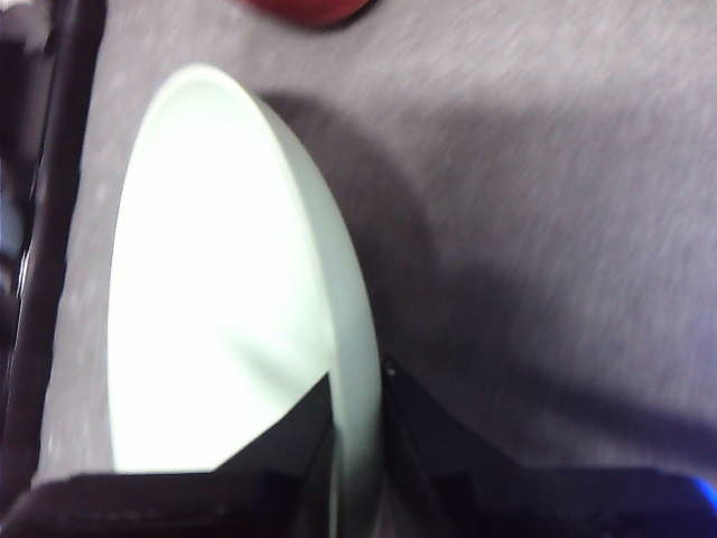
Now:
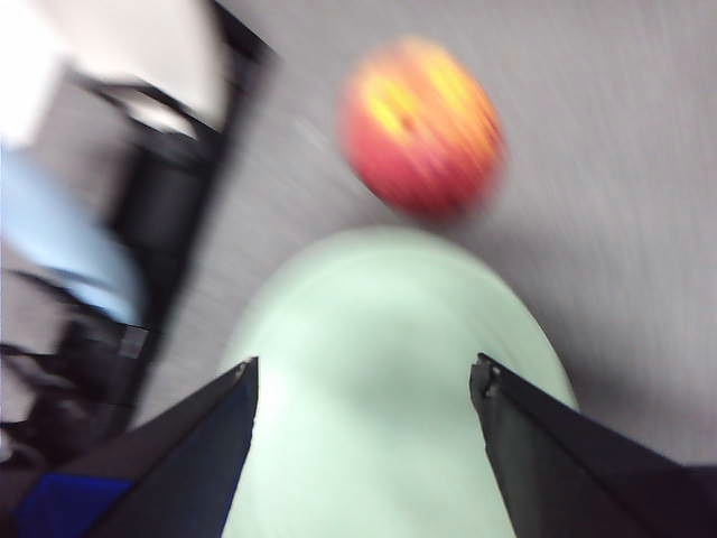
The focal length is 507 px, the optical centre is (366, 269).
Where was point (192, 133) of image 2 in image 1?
[32, 7]
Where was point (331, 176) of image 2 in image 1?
[196, 16]
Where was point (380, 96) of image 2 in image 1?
out of view
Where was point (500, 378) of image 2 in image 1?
on the gripper
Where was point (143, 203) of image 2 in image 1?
[8, 114]
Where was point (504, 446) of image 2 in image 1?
on the gripper
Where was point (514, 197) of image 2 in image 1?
out of view
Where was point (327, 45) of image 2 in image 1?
out of view
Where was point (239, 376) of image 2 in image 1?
on the gripper
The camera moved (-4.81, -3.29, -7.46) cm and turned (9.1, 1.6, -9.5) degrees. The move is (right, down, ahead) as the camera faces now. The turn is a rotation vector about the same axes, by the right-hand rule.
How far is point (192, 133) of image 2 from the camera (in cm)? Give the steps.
In image 1: (32, 7)
Lens distortion: small
With the camera's turn undone = (32, 7) rotated by (-9.1, -1.6, 9.5) degrees = (76, 50)
Disparity in x = 76 - 192 = -116 px
Pixels from centre = 76 - 366 = -290 px
Depth = (focal length * move right - pixels from centre * move ahead) / disparity = (507 * (-4.81) - (-290) * (-7.46)) / (-116) = (-2438.67 - 2163.4) / (-116) = -4602.07 / (-116) = 39.7 cm
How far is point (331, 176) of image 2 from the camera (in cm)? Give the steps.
In image 1: (196, 16)
Lens distortion: small
With the camera's turn undone = (196, 16) rotated by (-9.1, -1.6, 9.5) degrees = (227, 84)
Disparity in x = 227 - 331 = -104 px
Pixels from centre = 227 - 366 = -139 px
Depth = (focal length * move right - pixels from centre * move ahead) / disparity = (507 * (-4.81) - (-139) * (-7.46)) / (-104) = (-2438.67 - 1036.94) / (-104) = -3475.61 / (-104) = 33.4 cm
